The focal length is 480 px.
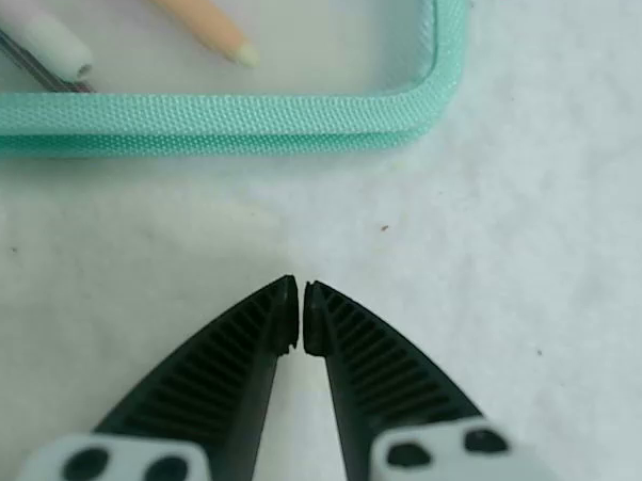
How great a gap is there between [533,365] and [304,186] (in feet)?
0.333

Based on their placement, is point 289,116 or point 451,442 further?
point 289,116

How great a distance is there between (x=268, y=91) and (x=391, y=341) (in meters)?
0.101

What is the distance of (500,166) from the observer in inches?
6.73

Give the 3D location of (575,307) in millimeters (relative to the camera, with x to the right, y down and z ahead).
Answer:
(91, 24, 169)

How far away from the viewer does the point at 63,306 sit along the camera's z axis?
158 millimetres

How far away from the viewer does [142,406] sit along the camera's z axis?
90 mm

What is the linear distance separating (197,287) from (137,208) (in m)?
0.033

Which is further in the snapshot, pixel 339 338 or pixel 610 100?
pixel 610 100

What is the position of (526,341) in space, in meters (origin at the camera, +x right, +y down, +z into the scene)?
(0.072, 0.036, 0.167)

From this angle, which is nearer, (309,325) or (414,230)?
(309,325)

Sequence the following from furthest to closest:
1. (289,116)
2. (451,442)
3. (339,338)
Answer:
(289,116), (339,338), (451,442)

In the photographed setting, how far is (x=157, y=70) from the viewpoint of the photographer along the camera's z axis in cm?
16.3

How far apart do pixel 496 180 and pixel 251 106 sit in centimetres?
8.9

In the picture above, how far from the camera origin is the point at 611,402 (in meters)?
0.167

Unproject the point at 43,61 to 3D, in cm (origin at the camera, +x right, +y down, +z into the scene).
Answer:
(-8.6, -5.6, 15.3)

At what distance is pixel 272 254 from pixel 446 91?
80mm

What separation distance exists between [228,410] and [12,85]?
136mm

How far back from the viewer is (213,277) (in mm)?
162

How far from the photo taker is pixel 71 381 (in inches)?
6.14

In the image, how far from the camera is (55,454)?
0.076 m

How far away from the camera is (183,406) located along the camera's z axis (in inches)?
3.59

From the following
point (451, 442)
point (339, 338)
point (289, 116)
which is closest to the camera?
point (451, 442)
